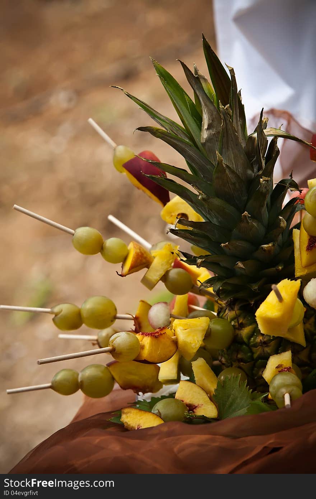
Input: What distance separates the green grape @ (96,381) from the camera?
Output: 528 mm
Input: So how far away from us is the peach slice @ (143,180) in this picture?
Output: 562 mm
Input: i need the depth for the yellow pineapple chunk @ (278,309)
Output: 454 mm
Input: Depth to point (253,209), please.
Output: 489 mm
Input: What is the direct line distance between point (253,209) and the pineapple crown leaves @ (226,182)?
Output: 26 mm
Input: distance camera the dark green pineapple leaf @ (207,116)
Output: 484 mm
